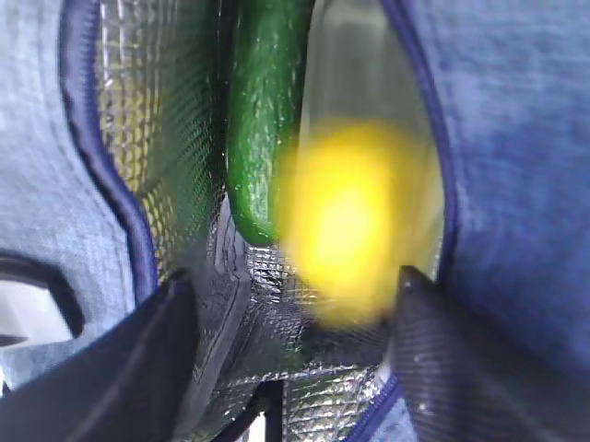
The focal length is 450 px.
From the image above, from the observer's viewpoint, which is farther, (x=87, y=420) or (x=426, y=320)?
(x=426, y=320)

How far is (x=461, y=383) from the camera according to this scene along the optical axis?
0.245 feet

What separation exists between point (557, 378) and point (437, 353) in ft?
0.07

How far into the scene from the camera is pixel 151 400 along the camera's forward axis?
7.7 centimetres

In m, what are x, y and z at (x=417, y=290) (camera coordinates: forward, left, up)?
(0.102, -0.027, -0.020)

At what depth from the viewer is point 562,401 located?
6.5cm

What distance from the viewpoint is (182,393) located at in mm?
100

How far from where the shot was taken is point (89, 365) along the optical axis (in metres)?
0.07

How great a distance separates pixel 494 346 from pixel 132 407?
0.06 m

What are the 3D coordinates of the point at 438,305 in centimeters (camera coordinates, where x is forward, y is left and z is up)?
(9.6, -3.0, -2.1)

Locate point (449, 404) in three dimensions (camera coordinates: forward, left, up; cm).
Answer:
(7.7, -2.6, -3.4)

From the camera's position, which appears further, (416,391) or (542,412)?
(416,391)

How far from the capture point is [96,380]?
7.0 centimetres

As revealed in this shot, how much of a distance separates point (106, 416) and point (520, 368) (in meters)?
0.06

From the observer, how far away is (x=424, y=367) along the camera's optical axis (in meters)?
0.09

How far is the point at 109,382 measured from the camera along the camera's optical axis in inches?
2.74

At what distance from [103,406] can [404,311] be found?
6.5cm

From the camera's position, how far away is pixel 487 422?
0.06 m

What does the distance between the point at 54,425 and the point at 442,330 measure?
0.07m
